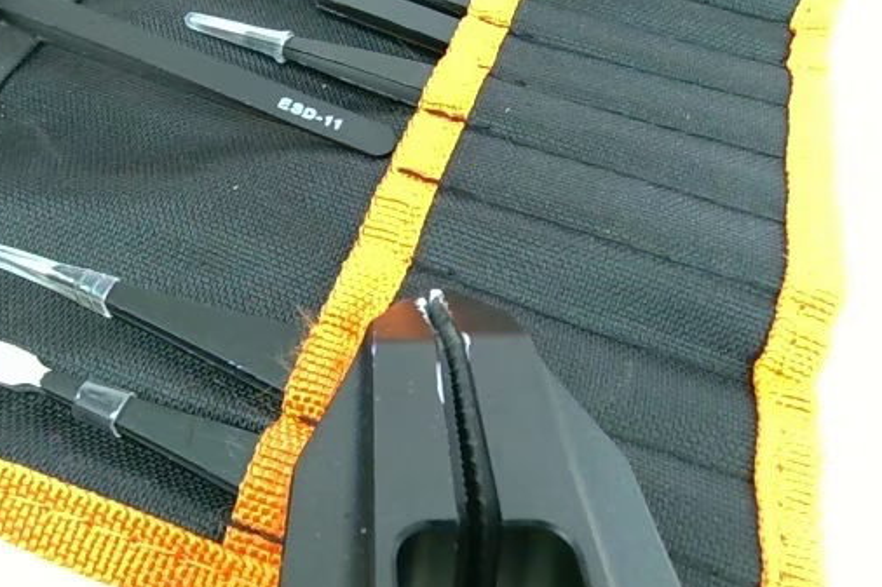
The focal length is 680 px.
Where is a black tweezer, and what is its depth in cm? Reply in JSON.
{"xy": [389, 75], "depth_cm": 14.3}
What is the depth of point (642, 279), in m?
0.117
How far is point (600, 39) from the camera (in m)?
0.148
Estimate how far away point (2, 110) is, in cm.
13.9
